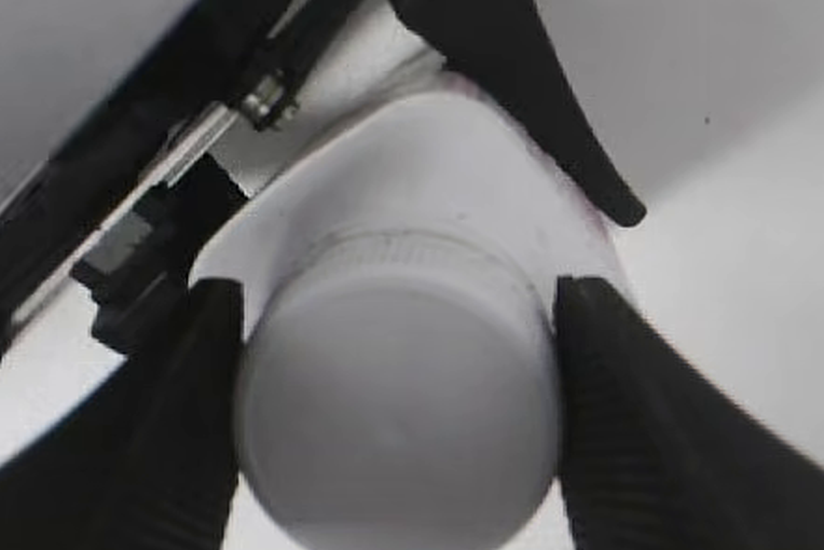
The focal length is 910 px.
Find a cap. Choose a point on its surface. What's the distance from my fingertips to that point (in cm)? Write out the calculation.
Where the fingertips would meet: at (401, 347), depth ≈ 12.1 cm
Cap: at (396, 431), depth ≈ 10.6 cm
Forward = object depth - fingertip depth = 10.6 - 12.1 = -1.5 cm
Right of the fingertips ≈ 0.0 cm
Down from the fingertips ≈ 0.6 cm
Total distance = √(forward² + right² + down²) = √((-1.5)² + 0.0² + 0.6²) = 1.6 cm
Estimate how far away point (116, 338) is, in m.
0.159
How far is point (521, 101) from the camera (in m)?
0.160
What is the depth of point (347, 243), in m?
0.115
